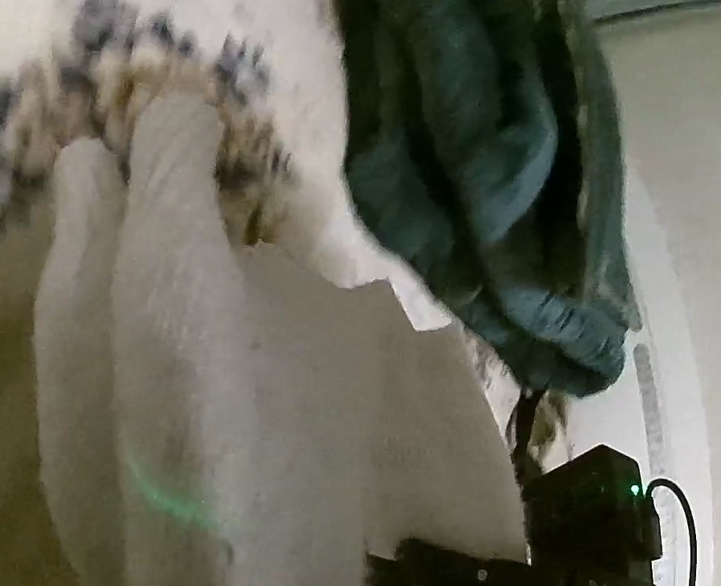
Guess how far the spot at (146, 43) is from the lens. (Unit: metres) Just the number.
0.236
please estimate depth for the spot at (538, 130)
(Unit: metres) Just the number.
0.401
please estimate depth for the spot at (599, 338)
(Unit: metres) Just the number.
0.754
Which sits closer to the camera, the spot at (18, 530) or the spot at (606, 136), in this frame?
spot at (18, 530)
The spot at (345, 142): less than 0.3 m from camera? True or false?
False
Does the spot at (19, 230) lie beyond 0.21 m of the camera? True or false?
False
Distance between the spot at (606, 136) and the spot at (146, 43) please
(Unit: metres) Just the number.
0.393
I need the actual distance from the spot at (599, 338) to the spot at (19, 230), not the on-screen one. (Unit: metres) Just the number.
0.808
